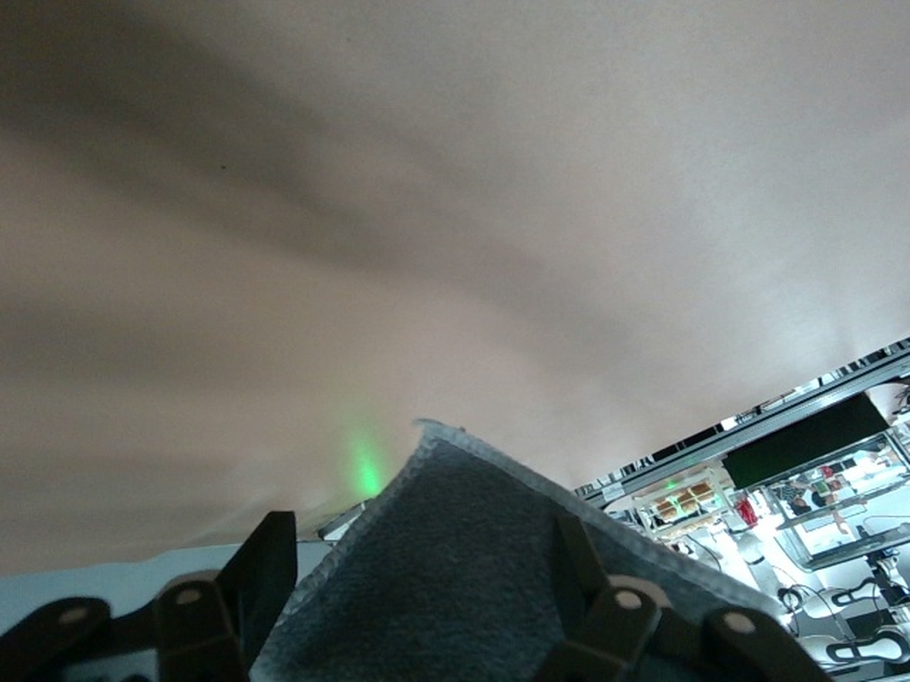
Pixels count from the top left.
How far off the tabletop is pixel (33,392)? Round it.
0.00 m
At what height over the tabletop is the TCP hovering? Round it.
0.21 m
